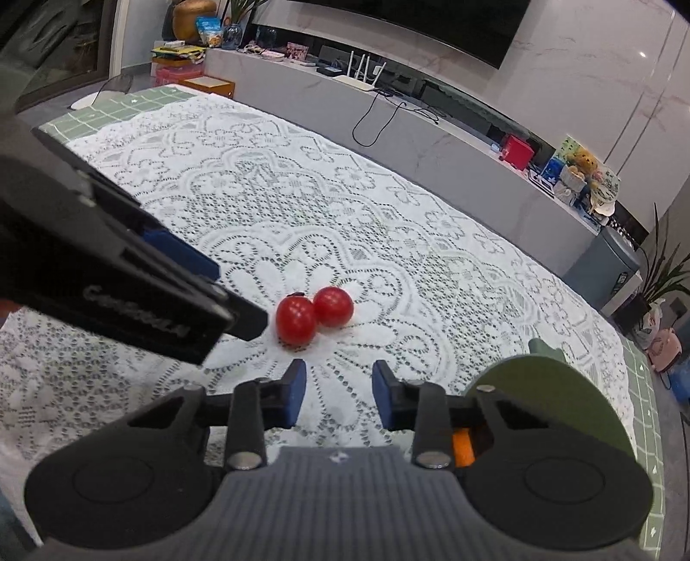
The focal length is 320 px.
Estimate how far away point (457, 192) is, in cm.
138.6
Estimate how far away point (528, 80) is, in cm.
109.5
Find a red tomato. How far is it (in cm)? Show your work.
Position in the image: (334, 306)
Edge pixels: (333, 286), (333, 326)
Size in the image = 326 − 286 = 40 px
True size ≈ 2.9 cm
Distance = focal length × true size / size in the image = 320 × 2.9 / 40 = 23.2 cm
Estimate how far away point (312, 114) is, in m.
1.47
